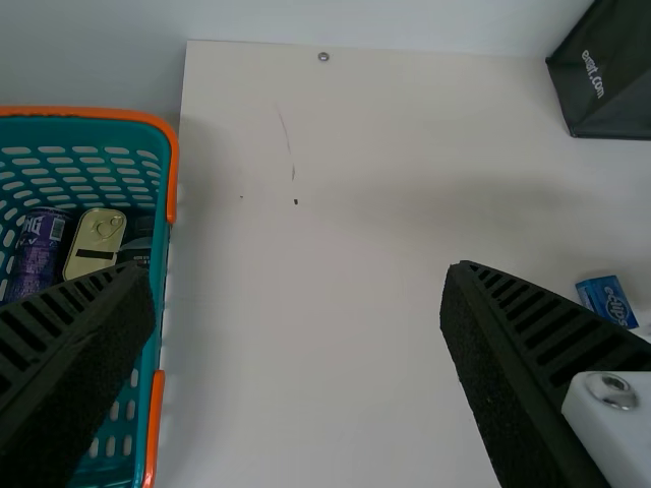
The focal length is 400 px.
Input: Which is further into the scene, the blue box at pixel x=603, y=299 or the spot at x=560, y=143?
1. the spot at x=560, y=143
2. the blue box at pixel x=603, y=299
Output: 1. the spot at x=560, y=143
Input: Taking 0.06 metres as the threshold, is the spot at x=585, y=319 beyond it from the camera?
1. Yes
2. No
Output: 1. Yes
